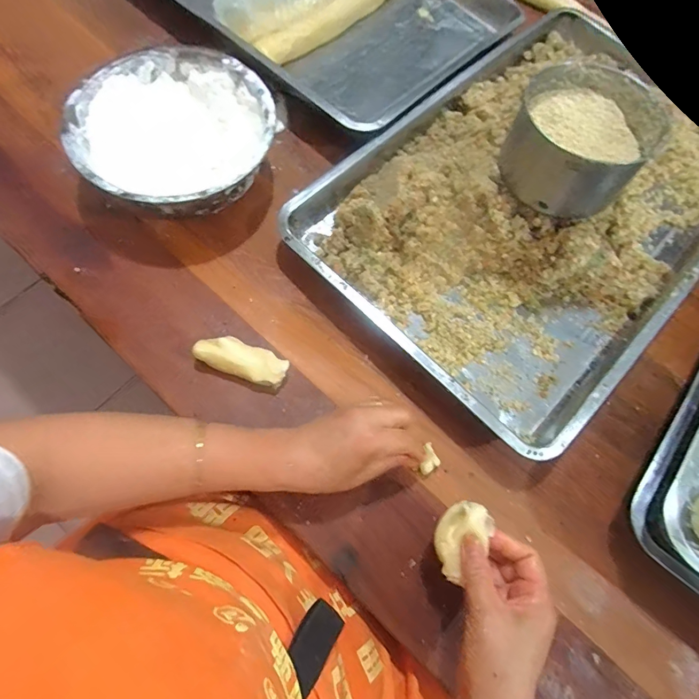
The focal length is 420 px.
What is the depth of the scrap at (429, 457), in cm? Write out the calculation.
Endpoints: (431, 443), (423, 476)
Actual span: about 3.5 cm
Span in the image = sqrt((431 - 423)^2 + (476 - 443)^2) = 34 px
Depth = focal length * actual span / span in the image = 420 * 3.5 / 34 = 43.2 cm
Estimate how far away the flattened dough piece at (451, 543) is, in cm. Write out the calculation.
Endpoints: (485, 507), (441, 572)
Actual span: about 6.7 cm
Span in the image = sqrt((485 - 441)^2 + (572 - 507)^2) = 78 px
Depth = focal length * actual span / span in the image = 420 * 6.7 / 78 = 36.1 cm
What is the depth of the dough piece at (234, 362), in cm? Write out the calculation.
Endpoints: (195, 343), (286, 376)
Actual span: about 10.4 cm
Span in the image = sqrt((286 - 195)^2 + (376 - 343)^2) = 97 px
Depth = focal length * actual span / span in the image = 420 * 10.4 / 97 = 45.0 cm
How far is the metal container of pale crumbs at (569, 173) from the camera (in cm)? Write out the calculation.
Endpoints: (618, 68), (555, 218)
Actual span: about 16.9 cm
Span in the image = sqrt((618 - 555)^2 + (218 - 68)^2) = 163 px
Depth = focal length * actual span / span in the image = 420 * 16.9 / 163 = 43.5 cm
